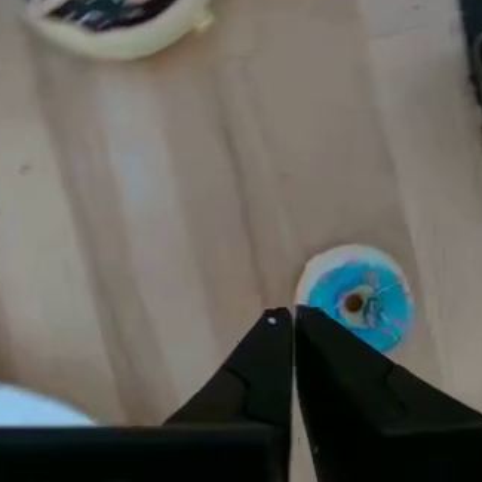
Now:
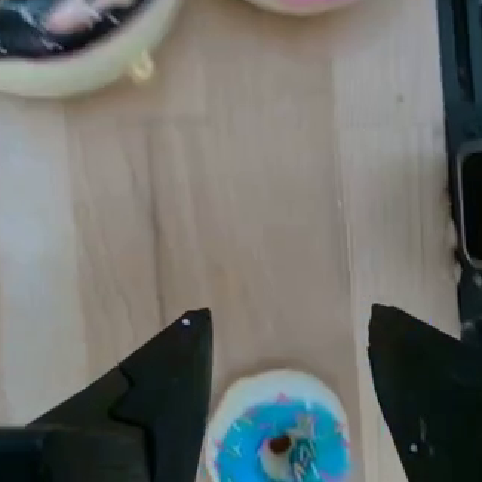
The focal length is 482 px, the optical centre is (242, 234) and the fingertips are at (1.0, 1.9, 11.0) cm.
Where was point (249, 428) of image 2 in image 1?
[326, 286]
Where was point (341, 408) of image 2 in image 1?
[398, 265]
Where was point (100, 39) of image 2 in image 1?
[172, 1]
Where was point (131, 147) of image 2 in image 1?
[203, 86]
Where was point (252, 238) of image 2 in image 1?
[309, 146]
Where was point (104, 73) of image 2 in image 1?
[177, 28]
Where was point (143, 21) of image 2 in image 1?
out of view
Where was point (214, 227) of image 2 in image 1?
[277, 142]
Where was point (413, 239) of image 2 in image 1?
[445, 128]
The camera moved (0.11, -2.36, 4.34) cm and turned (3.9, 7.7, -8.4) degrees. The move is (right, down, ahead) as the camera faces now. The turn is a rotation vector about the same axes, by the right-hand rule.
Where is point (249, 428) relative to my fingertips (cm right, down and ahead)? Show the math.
Match in image 1: (326, 286)
Lens distortion: small
Corrected for the turn = (326, 286) rotated by (-3.9, -7.7, 8.4) degrees = (250, 326)
Shift in y = 326 - 428 = -102 px
Pixels from centre = 326 - 234 = 92 px
Depth = (focal length × move down - pixels from centre × move ahead) / shift = (482 × (-2.36) - 92 × 4.34) / (-102) = (-1137.52 - 399.28) / (-102) = -1536.8 / (-102) = 15.1 cm
Right of the camera = (x - centre x) × depth / focal length = (249 - 242) × 15.1 / 482 = 0.2 cm
Down from the camera = (y - centre y) × depth / focal length = (428 - 234) × 15.1 / 482 = 6.1 cm
From the fingertips = (right, down, depth) - fingertips = (0.2, 6.1, 15.1) - (1.0, 1.9, 11.0) = (-0.8, 4.2, 4.1) cm
Between the fingers? no
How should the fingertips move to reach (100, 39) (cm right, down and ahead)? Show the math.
Match in image 1: (172, 1)
Lens distortion: small
Corrected for the turn = (172, 1) rotated by (-3.9, -7.7, 8.4) degrees = (140, 23)
Shift in x = 140 - 100 = 40 px
Pixels from centre = 140 - 242 = -102 px
Depth = (focal length × move right - pixels from centre × move ahead) / shift = (482 × 0.11 - (-102) × 4.34) / 40 = (53.02 - (-442.68)) / 40 = 495.7 / 40 = 12.4 cm
Right of the camera = (x - centre x) × depth / focal length = (100 - 242) × 12.4 / 482 = -3.7 cm
Down from the camera = (y - centre y) × depth / focal length = (39 - 234) × 12.4 / 482 = -5.0 cm
From the fingertips = (right, down, depth) - fingertips = (-3.7, -5.0, 12.4) - (1.0, 1.9, 11.0) = (-4.7, -6.9, 1.4) cm
Between the fingers? no
